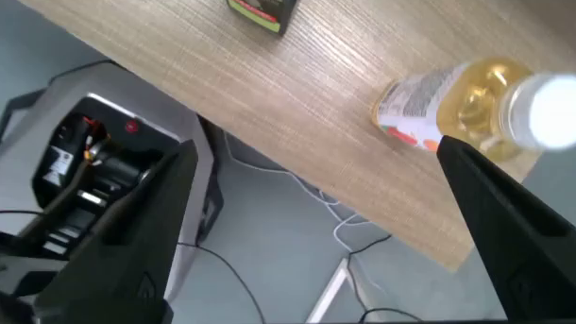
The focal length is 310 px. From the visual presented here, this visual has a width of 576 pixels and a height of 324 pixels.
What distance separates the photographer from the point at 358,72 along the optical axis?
316mm

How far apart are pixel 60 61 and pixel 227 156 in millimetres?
576

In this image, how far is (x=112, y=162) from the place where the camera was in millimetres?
830

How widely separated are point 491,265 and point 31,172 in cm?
103.3

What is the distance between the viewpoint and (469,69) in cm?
19.6

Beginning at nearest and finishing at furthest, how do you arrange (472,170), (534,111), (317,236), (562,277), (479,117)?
1. (562,277)
2. (472,170)
3. (534,111)
4. (479,117)
5. (317,236)

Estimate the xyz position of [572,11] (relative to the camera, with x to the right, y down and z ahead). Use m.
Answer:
(0.311, -0.164, 0.334)

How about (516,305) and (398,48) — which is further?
(398,48)

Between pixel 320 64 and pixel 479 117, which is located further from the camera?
pixel 320 64

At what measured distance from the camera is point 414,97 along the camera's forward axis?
0.24 meters

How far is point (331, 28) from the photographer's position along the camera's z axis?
30.7 cm

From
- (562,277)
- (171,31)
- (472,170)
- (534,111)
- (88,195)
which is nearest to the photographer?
(562,277)

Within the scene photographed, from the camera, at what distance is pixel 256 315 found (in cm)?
120.5

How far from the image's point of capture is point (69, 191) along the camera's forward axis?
753 millimetres

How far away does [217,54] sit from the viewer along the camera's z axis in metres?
0.30

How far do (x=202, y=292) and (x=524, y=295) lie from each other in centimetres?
123.9

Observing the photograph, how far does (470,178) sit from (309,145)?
0.750 feet

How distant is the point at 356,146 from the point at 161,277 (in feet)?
0.89

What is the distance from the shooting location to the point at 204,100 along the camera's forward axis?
0.31 metres

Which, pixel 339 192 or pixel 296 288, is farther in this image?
pixel 296 288

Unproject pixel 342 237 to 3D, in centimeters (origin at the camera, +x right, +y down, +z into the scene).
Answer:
(20.4, 28.5, 116.2)

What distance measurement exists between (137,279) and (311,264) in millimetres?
1170

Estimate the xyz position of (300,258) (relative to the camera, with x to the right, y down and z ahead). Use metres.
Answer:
(0.048, 0.366, 1.170)
